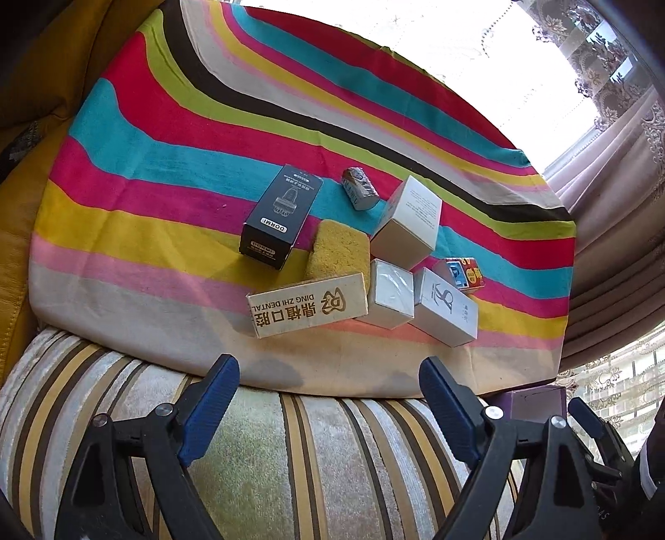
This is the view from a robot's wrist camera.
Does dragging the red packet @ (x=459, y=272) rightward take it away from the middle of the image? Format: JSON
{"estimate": "yes"}
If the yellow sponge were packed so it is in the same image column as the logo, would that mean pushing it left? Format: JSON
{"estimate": "no"}
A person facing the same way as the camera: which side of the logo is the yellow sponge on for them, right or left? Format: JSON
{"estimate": "left"}
